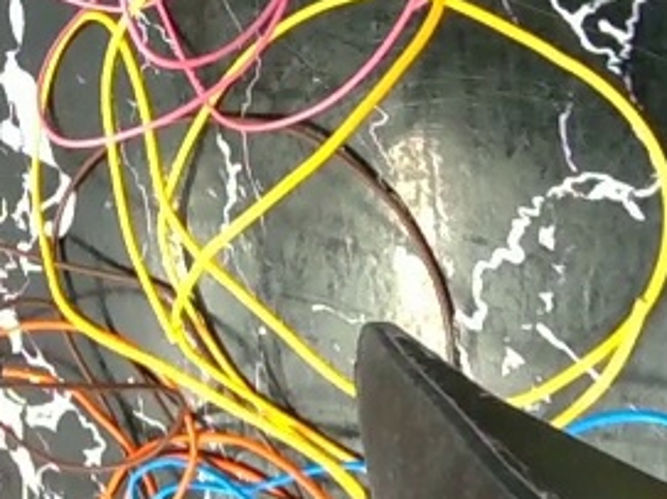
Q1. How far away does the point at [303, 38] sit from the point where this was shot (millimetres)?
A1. Approximately 213 mm

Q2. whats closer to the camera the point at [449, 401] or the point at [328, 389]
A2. The point at [449, 401]

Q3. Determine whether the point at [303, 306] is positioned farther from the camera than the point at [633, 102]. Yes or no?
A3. Yes

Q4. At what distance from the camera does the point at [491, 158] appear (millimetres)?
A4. Approximately 205 mm

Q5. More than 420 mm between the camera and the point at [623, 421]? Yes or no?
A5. No

